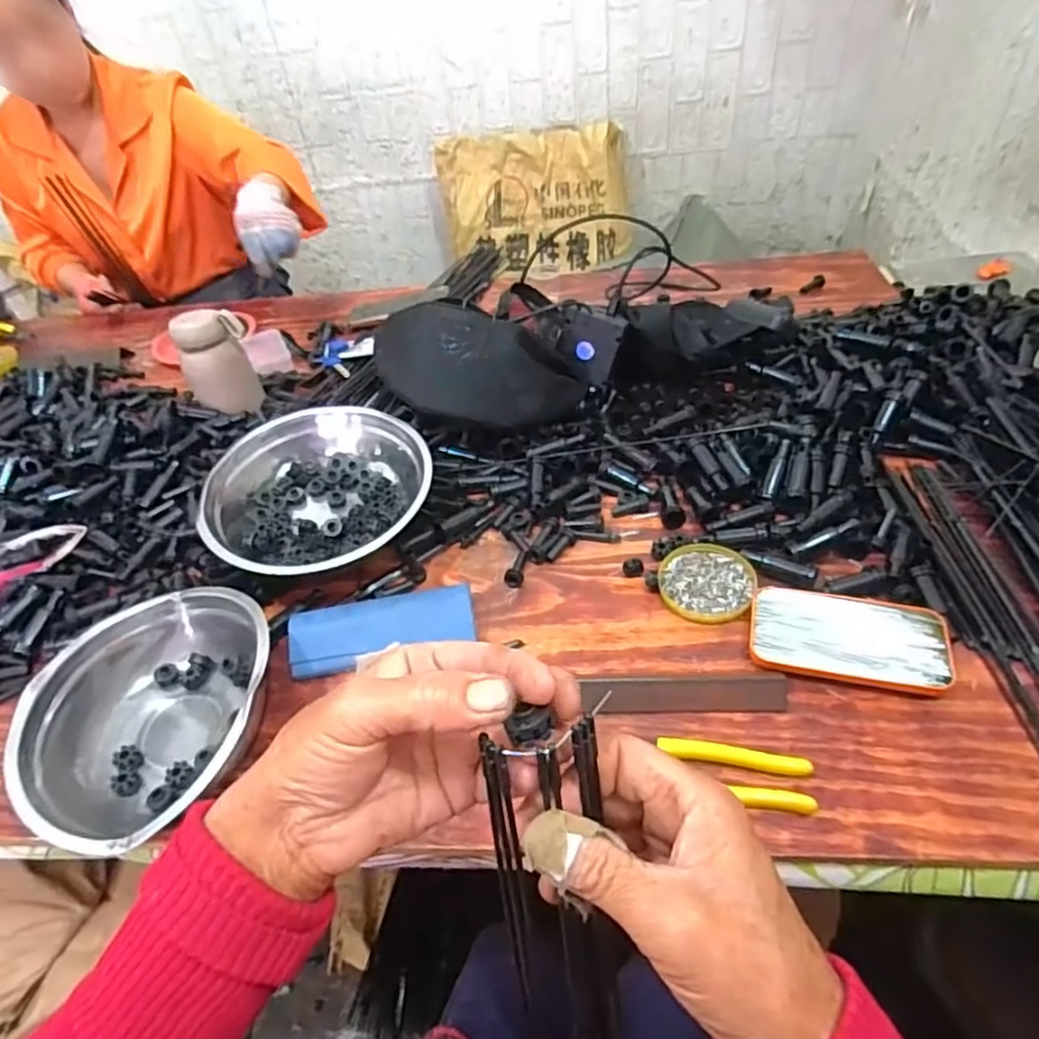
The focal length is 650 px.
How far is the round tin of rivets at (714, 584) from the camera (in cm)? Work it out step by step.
Opposite edges: (657, 584), (758, 584)
Actual span ≈ 9.1 cm
Span in pixels = 758 − 657 = 101 px
Distance from the camera = focal length × actual span ÷ span in pixels = 650 × 9.1 ÷ 101 = 58.6 cm
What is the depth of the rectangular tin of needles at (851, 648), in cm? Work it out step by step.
Opposite edges: (749, 624), (953, 658)
Actual span ≈ 16.6 cm
Span in pixels = √((953 − 749)² + (658 − 624)²) = 207 px
Distance from the camera = focal length × actual span ÷ span in pixels = 650 × 16.6 ÷ 207 = 52.1 cm
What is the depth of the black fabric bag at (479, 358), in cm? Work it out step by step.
Opposite edges: (374, 343), (586, 392)
Actual span ≈ 24.5 cm
Span in pixels = √((586 − 374)² + (392 − 343)²) = 218 px
Distance from the camera = focal length × actual span ÷ span in pixels = 650 × 24.5 ÷ 218 = 73.1 cm
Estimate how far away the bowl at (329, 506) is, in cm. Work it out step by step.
Opposite edges: (196, 520), (432, 461)
Actual span ≈ 25.2 cm
Span in pixels = √((432 − 196)² + (520 − 461)²) = 243 px
Distance from the camera = focal length × actual span ÷ span in pixels = 650 × 25.2 ÷ 243 = 67.4 cm
